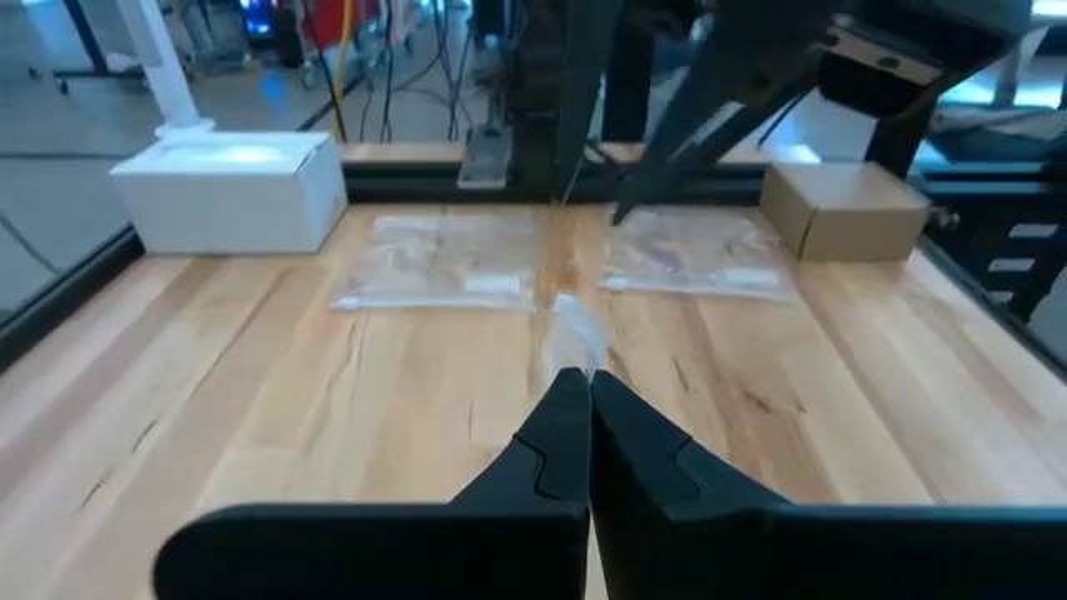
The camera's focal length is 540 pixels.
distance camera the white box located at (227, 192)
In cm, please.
45.2 centimetres or so.

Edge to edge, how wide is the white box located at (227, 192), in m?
Just about 0.114 metres.

